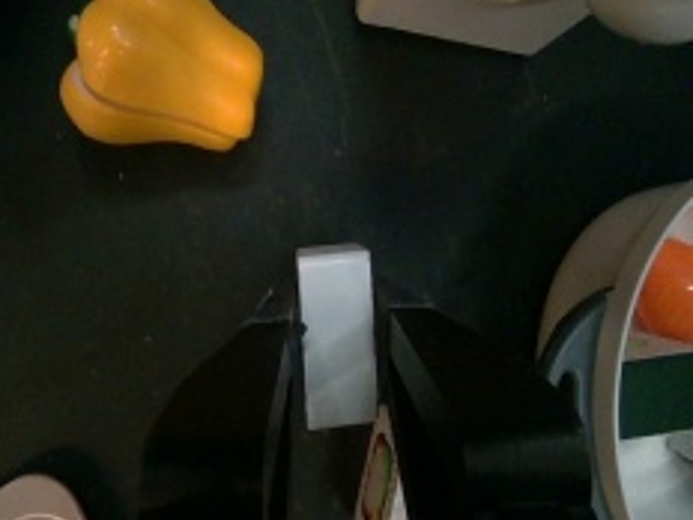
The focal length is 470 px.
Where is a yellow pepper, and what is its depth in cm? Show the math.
Position in the image: (156, 61)
Opposite edges: (79, 24), (261, 72)
Span in the image = √((261 − 79)² + (72 − 24)²) = 188 px
Real span ≈ 5.4 cm
Depth = focal length × real span ÷ span in the image = 470 × 5.4 ÷ 188 = 13.5 cm
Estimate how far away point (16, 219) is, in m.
0.169
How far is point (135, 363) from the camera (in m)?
0.171
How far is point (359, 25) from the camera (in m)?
0.182
